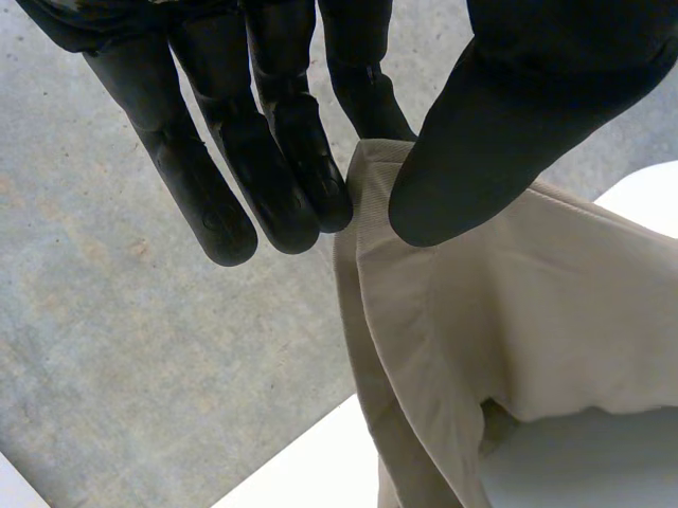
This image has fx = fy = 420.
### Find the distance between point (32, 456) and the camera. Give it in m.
0.622 metres

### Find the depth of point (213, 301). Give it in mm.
678 millimetres

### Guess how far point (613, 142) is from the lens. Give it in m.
0.870 metres

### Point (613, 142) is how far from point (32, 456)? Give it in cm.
120.1 centimetres

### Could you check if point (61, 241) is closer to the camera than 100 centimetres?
yes

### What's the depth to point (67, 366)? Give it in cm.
62.9 centimetres

